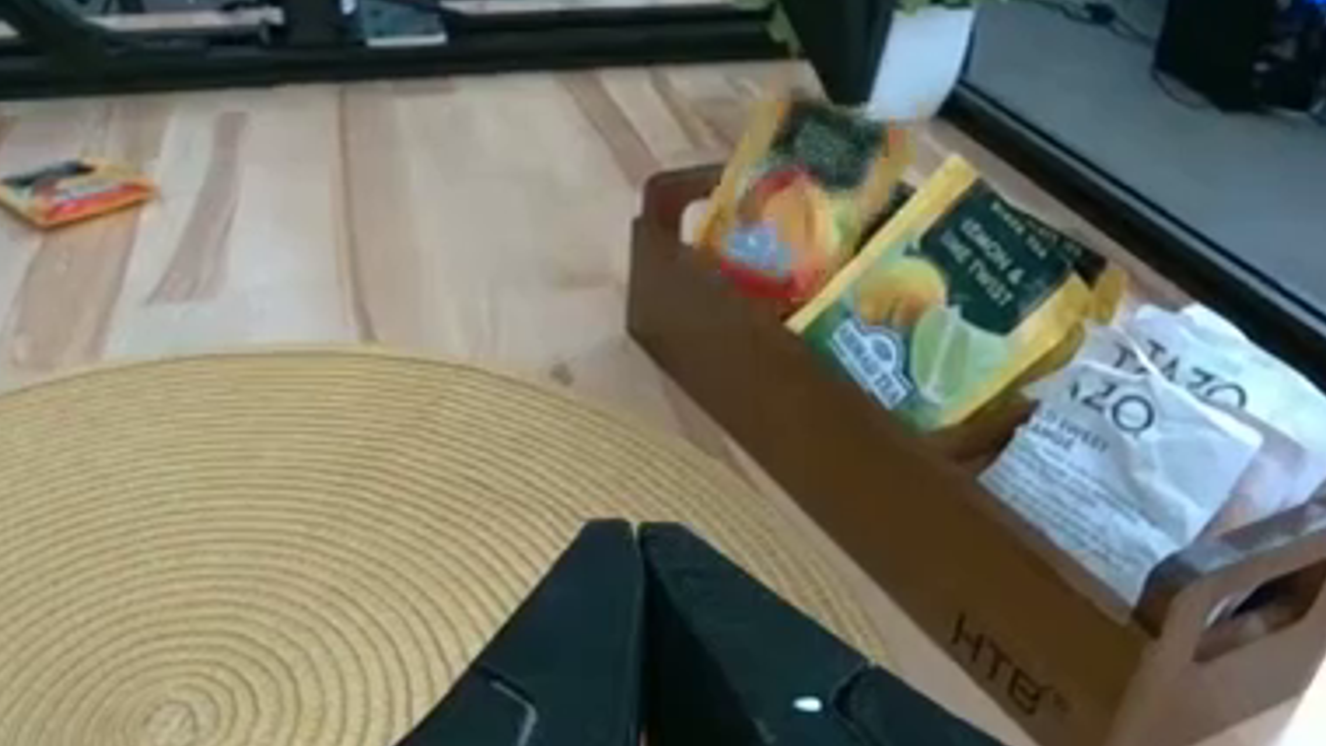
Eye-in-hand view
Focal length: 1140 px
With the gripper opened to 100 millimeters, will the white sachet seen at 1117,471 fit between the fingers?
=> Yep.
